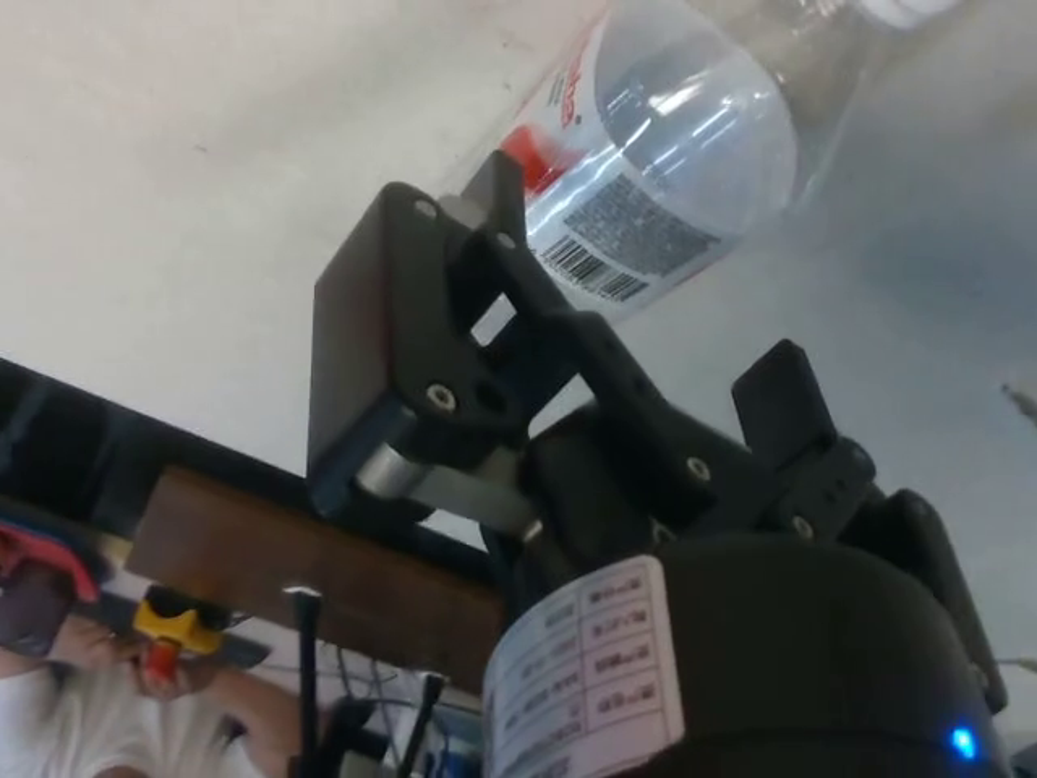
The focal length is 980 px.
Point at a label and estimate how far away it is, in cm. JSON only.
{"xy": [606, 239], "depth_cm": 25.1}
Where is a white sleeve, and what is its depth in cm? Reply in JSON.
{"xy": [26, 696], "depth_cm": 169.6}
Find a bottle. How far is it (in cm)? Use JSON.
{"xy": [689, 120], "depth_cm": 22.4}
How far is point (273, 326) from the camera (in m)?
0.462
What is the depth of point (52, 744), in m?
1.708
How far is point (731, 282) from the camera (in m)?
0.353
